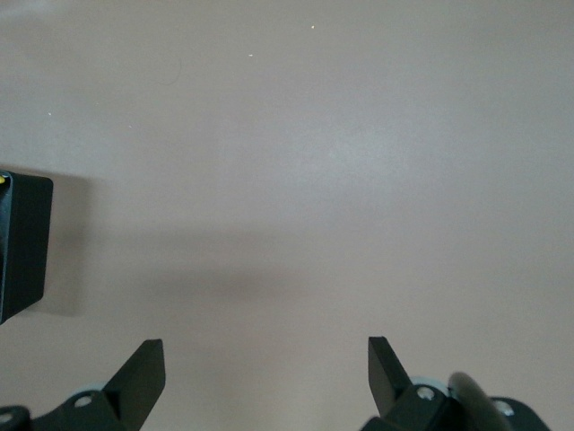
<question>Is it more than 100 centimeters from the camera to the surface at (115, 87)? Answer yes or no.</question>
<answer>No</answer>
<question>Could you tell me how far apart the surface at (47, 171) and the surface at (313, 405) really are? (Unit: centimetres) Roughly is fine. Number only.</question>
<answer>63</answer>
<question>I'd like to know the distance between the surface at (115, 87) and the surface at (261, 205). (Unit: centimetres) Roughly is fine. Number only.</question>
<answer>32</answer>
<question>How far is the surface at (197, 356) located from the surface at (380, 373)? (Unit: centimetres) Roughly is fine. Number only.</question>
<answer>58</answer>
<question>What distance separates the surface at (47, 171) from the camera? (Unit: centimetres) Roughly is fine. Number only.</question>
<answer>61</answer>
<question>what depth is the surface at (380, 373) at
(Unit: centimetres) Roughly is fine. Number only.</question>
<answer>13</answer>
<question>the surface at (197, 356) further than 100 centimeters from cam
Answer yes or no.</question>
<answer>No</answer>
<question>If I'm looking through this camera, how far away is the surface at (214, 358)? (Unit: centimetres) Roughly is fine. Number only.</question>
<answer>63</answer>
